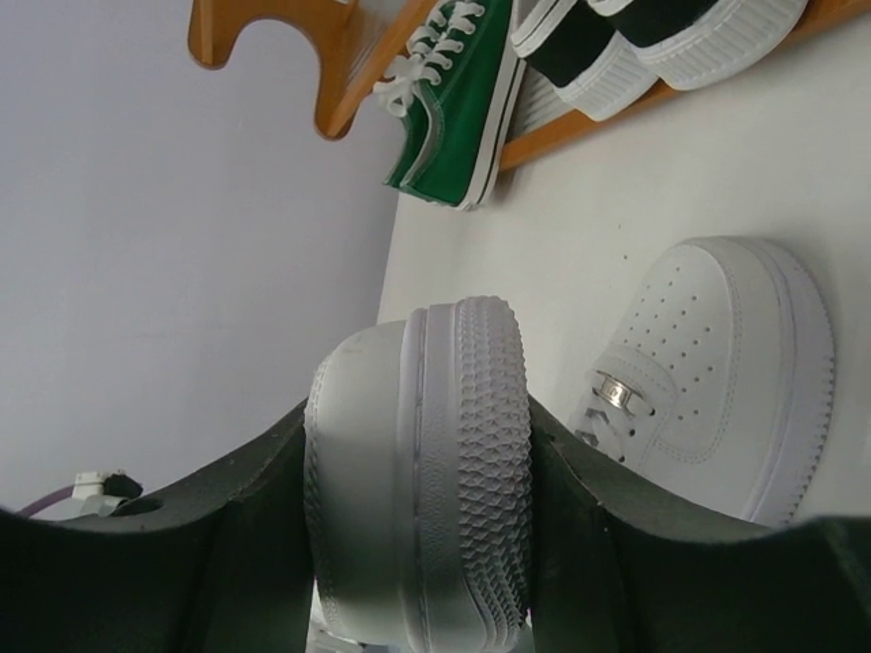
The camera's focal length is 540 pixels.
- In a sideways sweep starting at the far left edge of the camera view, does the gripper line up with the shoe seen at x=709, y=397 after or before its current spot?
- After
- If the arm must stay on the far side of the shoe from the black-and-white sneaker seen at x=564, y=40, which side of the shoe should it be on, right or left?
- Right
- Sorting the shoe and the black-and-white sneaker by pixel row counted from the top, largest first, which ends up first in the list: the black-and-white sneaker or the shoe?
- The shoe
